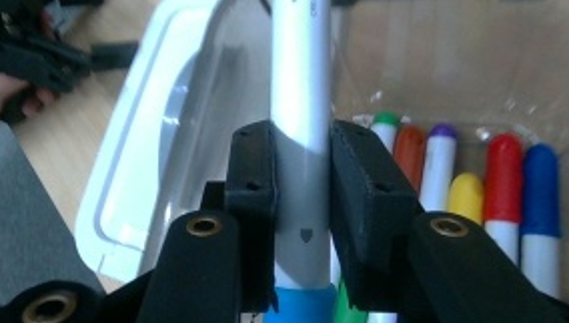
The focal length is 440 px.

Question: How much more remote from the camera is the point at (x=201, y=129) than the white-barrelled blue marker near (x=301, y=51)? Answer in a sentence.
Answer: That's about 2.9 in.

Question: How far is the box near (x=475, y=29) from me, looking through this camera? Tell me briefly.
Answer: 7.6 in.

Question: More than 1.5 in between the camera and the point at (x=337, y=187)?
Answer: yes

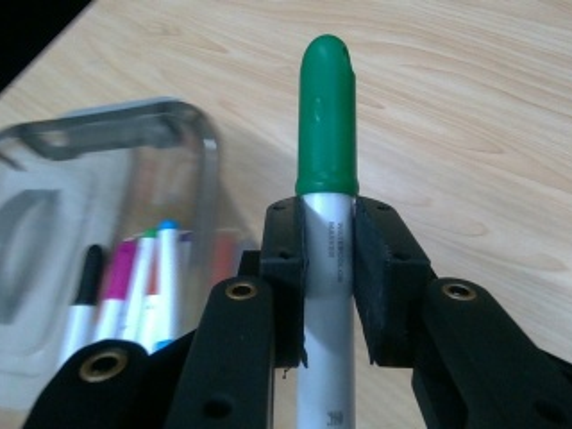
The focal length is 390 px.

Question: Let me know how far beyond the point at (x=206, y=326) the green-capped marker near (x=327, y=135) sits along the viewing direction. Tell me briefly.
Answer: 1.6 in farther.

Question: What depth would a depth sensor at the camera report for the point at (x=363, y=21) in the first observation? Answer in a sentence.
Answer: That's 8.1 in.

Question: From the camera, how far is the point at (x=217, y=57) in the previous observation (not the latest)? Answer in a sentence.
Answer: It's about 7.0 in away.

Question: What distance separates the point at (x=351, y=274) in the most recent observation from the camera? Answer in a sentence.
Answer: I'd estimate 3.9 in.

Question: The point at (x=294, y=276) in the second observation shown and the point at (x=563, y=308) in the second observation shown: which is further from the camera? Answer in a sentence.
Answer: The point at (x=563, y=308) in the second observation shown is the more distant one.

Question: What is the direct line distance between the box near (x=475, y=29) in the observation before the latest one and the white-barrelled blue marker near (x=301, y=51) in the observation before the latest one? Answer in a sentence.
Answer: I get 4.9 in.

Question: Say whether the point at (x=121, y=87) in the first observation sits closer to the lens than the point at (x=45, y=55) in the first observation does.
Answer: no

